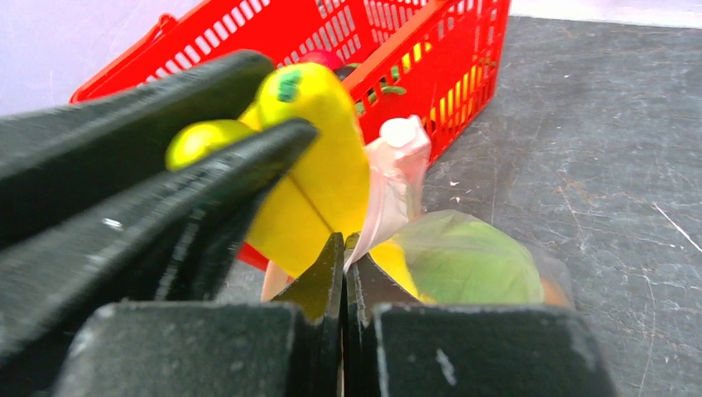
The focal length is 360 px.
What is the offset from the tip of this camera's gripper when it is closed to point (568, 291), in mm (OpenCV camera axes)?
(222, 76, 208)

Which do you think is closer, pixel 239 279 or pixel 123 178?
pixel 123 178

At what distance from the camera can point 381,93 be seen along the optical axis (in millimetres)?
315

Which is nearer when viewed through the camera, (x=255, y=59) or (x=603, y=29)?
(x=255, y=59)

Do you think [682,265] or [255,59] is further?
[682,265]

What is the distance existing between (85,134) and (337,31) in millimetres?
577

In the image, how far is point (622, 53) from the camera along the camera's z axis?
0.493 meters

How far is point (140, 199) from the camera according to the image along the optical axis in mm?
80

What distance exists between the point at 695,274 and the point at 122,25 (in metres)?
0.850

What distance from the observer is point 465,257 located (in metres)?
0.375

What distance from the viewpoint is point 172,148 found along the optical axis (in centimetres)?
9.3

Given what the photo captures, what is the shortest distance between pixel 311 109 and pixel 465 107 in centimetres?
40.7

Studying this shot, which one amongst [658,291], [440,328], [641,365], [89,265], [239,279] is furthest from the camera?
[239,279]

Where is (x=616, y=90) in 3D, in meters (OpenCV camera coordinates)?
(0.351, -0.144, 0.465)

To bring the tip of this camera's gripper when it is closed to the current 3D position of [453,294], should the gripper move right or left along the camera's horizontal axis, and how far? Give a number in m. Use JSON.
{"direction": "right", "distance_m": 0.104}

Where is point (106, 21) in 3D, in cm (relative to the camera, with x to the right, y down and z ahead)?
(-40.5, -29.8, 59.1)

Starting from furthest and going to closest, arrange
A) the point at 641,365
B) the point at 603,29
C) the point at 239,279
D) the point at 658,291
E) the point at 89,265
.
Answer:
the point at 603,29, the point at 239,279, the point at 658,291, the point at 641,365, the point at 89,265

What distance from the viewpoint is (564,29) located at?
1.811 feet

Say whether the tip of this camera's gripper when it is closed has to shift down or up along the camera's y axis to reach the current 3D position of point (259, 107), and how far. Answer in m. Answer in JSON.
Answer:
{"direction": "up", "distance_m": 0.041}

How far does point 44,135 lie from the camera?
79 millimetres

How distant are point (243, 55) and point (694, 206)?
46.8cm

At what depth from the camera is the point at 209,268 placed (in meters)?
0.115

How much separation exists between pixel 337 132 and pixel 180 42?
1.409 feet

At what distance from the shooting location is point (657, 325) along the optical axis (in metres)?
0.321

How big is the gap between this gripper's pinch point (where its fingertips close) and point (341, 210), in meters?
0.015

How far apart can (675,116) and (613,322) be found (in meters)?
0.271

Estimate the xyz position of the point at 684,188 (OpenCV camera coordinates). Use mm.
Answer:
(355, -12, 376)
